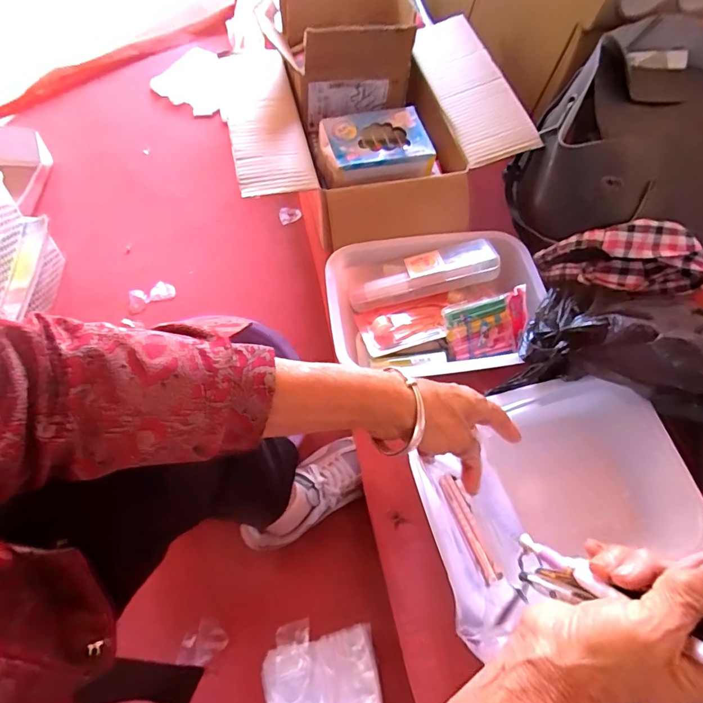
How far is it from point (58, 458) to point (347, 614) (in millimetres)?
538

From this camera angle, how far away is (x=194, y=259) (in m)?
0.982

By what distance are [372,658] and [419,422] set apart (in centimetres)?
46.1

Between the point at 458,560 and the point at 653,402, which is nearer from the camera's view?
the point at 458,560

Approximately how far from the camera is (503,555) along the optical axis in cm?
43.0

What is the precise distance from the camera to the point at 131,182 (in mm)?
1031

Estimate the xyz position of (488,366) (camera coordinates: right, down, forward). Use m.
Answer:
(0.172, 0.019, 0.561)

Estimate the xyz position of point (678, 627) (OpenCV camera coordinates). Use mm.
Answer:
(151, 128, 207)

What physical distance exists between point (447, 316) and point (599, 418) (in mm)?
220

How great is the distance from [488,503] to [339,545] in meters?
0.343

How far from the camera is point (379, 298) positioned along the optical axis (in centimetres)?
63.2

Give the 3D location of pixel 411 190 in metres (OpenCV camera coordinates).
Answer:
(0.088, -0.233, 0.650)

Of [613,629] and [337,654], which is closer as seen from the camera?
[613,629]

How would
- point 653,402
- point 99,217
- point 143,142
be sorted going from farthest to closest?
point 143,142 → point 99,217 → point 653,402

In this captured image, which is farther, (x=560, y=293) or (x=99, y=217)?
(x=99, y=217)

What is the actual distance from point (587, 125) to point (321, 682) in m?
0.824

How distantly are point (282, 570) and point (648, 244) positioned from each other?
677mm

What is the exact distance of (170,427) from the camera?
0.254 metres

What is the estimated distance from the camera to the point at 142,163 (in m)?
1.064

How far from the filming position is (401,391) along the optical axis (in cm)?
29.4

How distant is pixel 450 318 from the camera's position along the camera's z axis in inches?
22.91

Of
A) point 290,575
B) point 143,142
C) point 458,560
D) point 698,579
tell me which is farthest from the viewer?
point 143,142

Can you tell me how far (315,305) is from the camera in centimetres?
102.5
